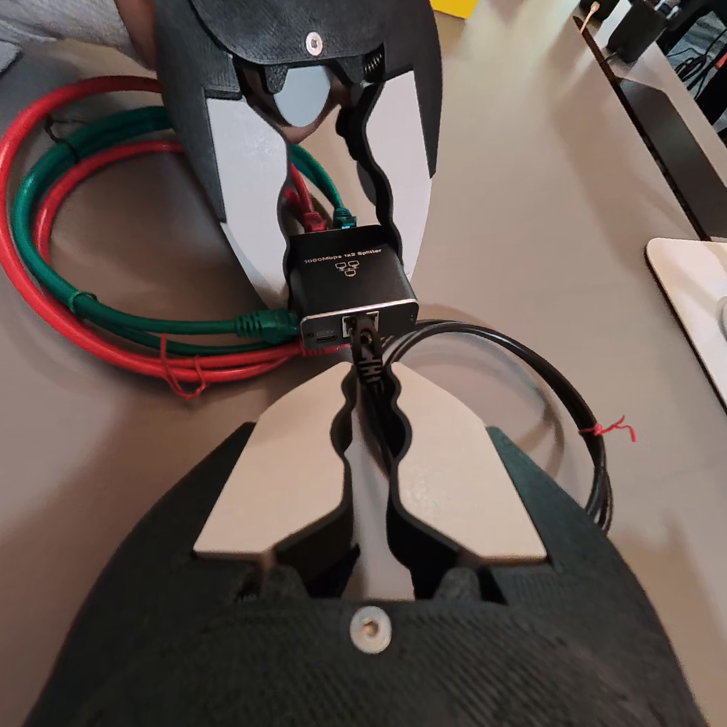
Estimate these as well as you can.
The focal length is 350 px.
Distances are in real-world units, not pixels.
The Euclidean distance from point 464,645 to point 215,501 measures 53 mm.
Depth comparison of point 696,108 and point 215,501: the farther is point 696,108.
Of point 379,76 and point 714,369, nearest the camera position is point 379,76.
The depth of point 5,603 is 122 mm.
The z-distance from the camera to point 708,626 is 188 mm.
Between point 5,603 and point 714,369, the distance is 449 mm.
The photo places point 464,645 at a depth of 46 mm.
